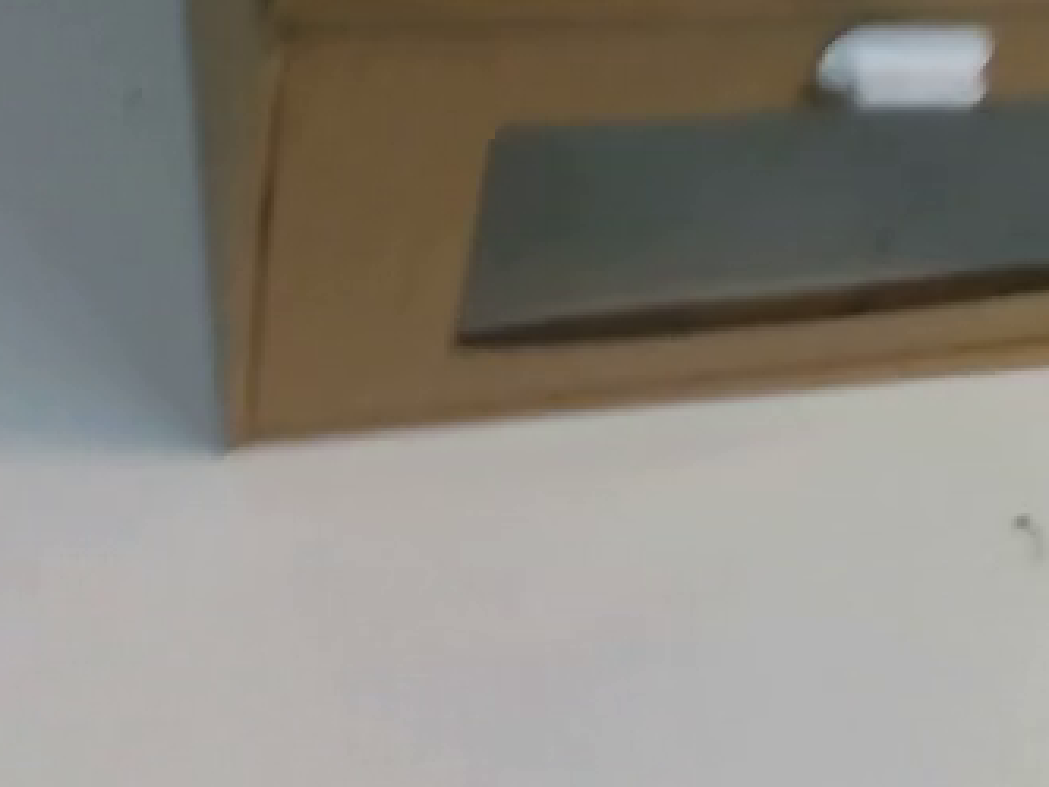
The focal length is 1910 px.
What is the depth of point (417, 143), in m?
0.399
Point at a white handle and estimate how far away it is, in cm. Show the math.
Location: (874, 67)
Edges: (820, 67), (987, 67)
Size in the image = 987 − 820 = 167 px
Real size ≈ 3.8 cm
Distance = focal length × real size / size in the image = 1910 × 3.8 / 167 = 43.5 cm
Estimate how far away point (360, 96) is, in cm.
38.4
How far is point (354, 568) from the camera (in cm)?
44.7
